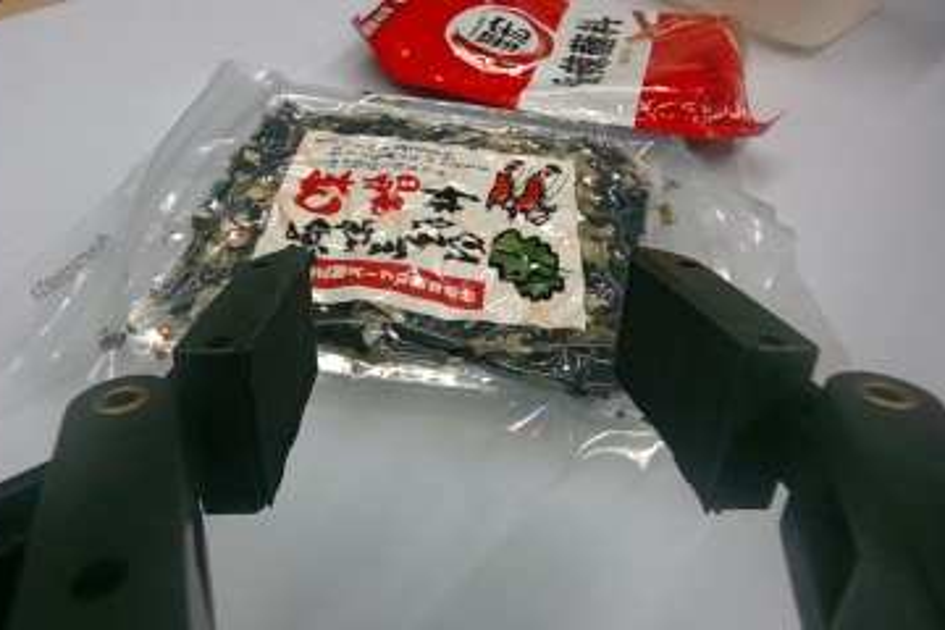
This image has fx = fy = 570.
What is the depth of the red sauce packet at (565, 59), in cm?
29.3
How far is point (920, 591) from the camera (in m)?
0.049
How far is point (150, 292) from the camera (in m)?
0.195
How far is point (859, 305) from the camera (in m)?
0.223
